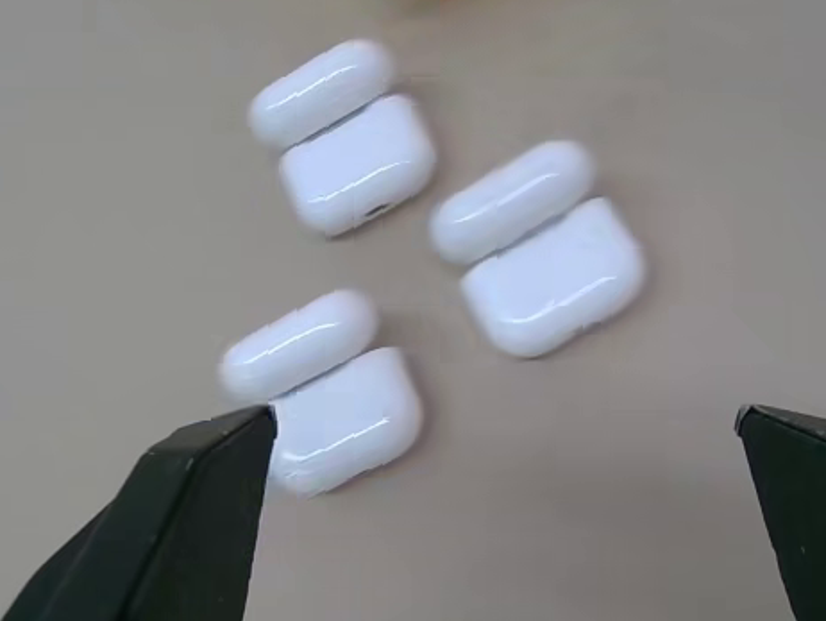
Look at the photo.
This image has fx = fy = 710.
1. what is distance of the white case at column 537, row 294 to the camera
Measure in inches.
8 in
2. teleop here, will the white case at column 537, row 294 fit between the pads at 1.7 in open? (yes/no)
yes
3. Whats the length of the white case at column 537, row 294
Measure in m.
0.05 m
